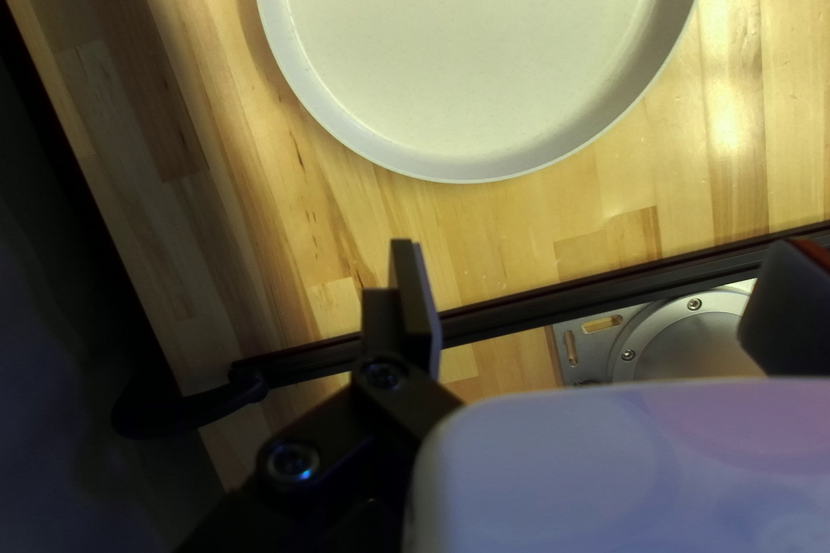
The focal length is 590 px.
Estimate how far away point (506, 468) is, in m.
0.07
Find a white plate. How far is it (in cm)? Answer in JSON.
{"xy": [478, 51], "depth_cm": 35.9}
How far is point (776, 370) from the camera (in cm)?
13.6
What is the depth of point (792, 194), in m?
0.39
